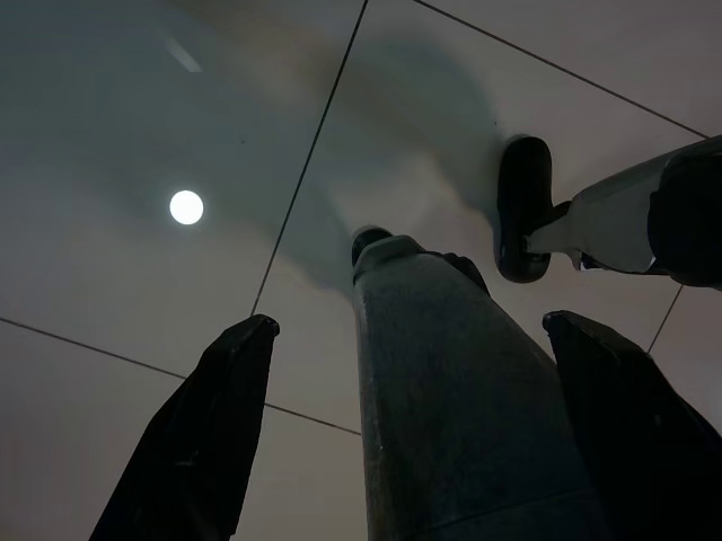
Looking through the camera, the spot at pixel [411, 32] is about 0.580 m away.
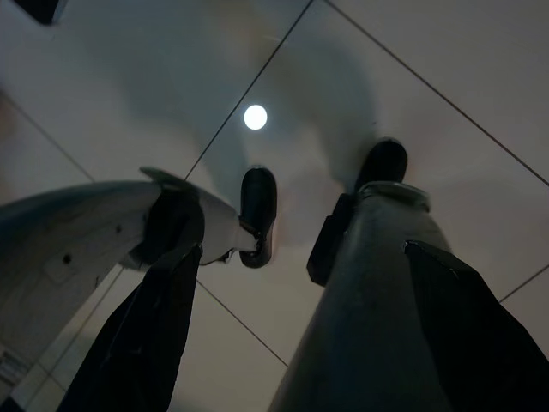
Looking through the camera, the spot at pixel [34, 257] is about 0.186 m away.
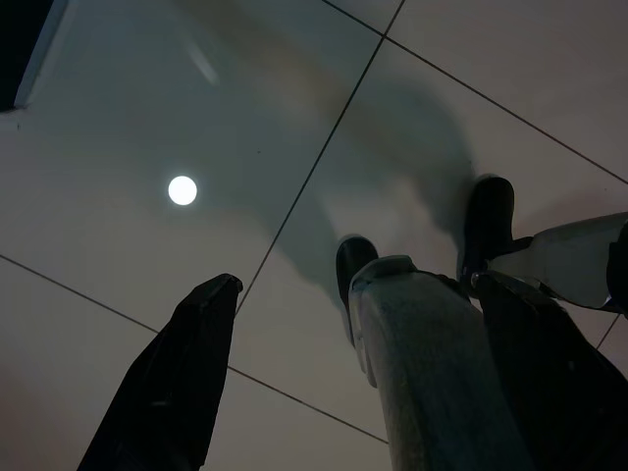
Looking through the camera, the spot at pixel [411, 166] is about 0.633 m away.
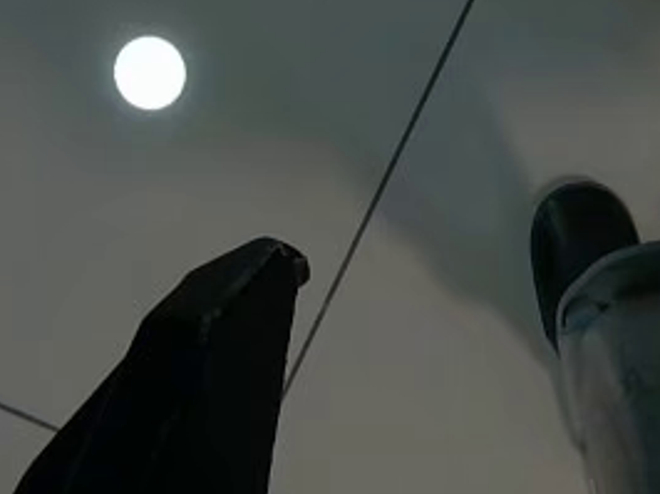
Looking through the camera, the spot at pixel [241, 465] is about 0.098 m away.
